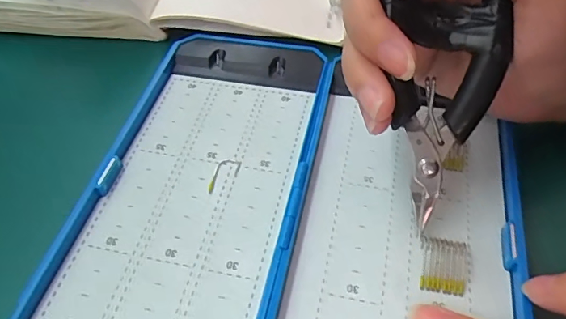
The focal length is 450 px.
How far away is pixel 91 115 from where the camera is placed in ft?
1.042

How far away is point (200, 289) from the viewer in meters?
0.171

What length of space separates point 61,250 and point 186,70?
0.114m

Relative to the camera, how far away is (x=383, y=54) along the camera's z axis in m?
0.155

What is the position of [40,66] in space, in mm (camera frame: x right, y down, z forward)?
(-160, -61, 297)

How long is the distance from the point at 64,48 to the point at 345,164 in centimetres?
20.1

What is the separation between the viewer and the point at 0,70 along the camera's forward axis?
0.300 m

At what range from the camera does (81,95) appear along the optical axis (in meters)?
0.309

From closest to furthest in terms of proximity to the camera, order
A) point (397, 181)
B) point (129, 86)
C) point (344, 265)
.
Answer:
point (344, 265)
point (397, 181)
point (129, 86)

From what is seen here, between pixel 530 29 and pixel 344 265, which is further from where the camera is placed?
pixel 344 265

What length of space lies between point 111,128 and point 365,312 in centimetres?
23.4

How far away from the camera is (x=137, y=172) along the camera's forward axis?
20.7 cm

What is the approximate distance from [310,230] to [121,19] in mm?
174

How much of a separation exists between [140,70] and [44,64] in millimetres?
64

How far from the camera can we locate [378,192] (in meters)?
0.195

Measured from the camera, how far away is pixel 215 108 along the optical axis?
232mm

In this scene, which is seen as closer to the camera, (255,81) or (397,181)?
(397,181)

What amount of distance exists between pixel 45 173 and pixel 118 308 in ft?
0.689

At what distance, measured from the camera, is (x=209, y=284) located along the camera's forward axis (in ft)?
0.564

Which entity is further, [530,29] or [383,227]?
[383,227]

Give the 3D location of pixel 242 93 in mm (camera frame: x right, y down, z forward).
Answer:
(-21, -35, 237)

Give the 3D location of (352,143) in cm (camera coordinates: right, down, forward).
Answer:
(3.3, -0.7, 21.3)

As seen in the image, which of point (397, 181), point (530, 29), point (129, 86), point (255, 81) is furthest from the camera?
point (129, 86)
